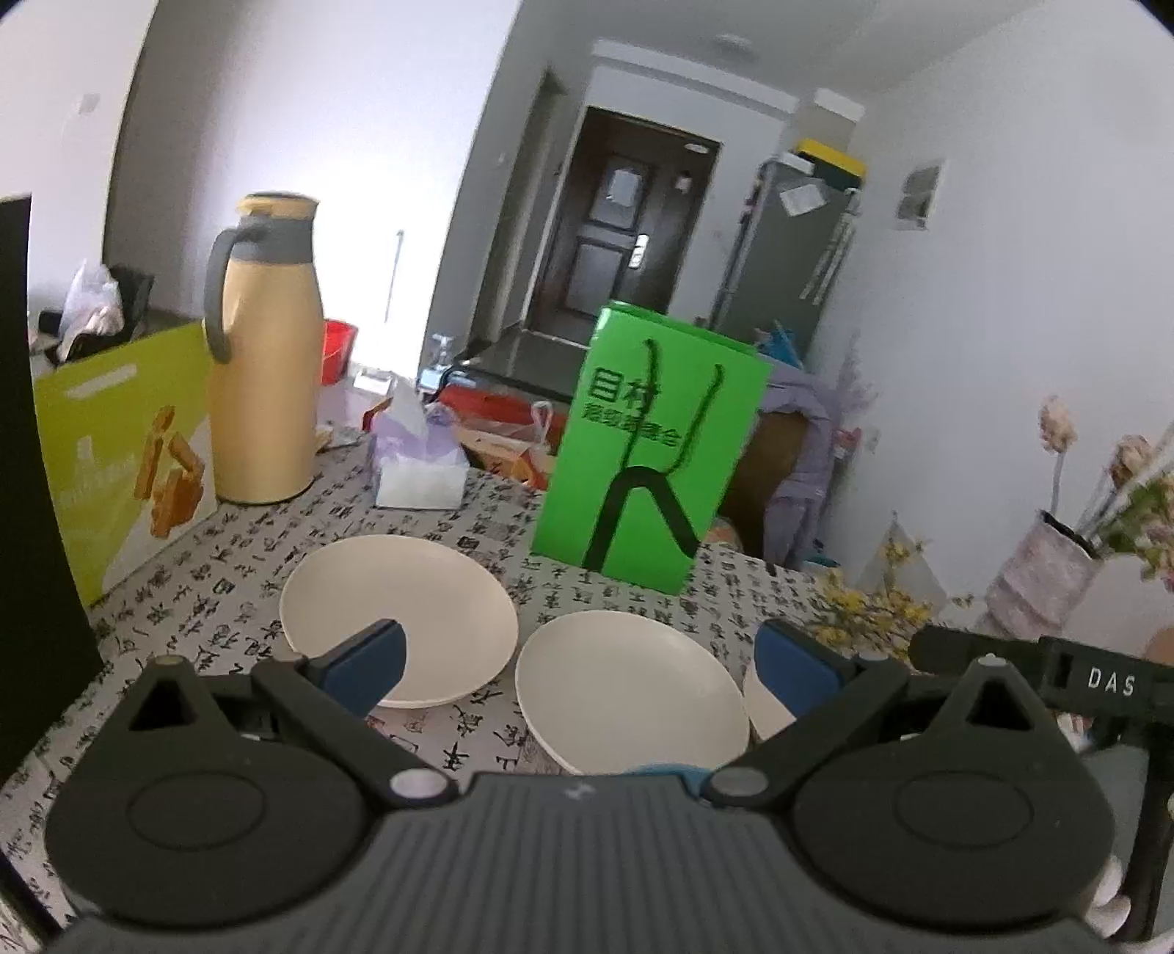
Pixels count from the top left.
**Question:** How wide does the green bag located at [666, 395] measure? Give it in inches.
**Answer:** roughly 7in

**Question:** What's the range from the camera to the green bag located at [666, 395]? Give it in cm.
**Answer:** roughly 53cm

